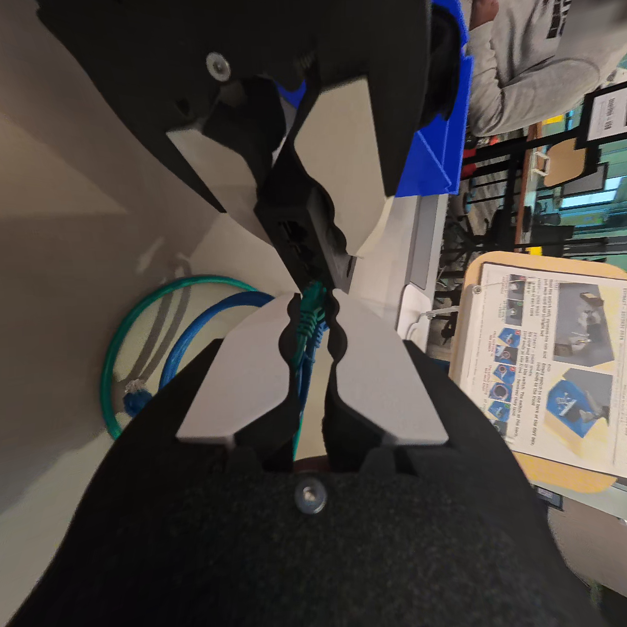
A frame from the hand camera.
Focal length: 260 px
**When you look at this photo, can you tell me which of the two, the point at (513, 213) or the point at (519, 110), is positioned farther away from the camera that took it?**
I think the point at (513, 213).

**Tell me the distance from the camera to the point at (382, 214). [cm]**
Its depth is about 11 cm.

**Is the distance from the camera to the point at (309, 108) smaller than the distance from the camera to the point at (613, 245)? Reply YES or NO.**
YES.

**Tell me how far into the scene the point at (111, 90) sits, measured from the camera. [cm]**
8 cm, roughly.

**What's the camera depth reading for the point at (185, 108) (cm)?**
It's roughly 8 cm from the lens.

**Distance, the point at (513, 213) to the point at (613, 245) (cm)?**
It's about 100 cm.

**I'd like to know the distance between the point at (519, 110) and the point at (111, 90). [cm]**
130 cm

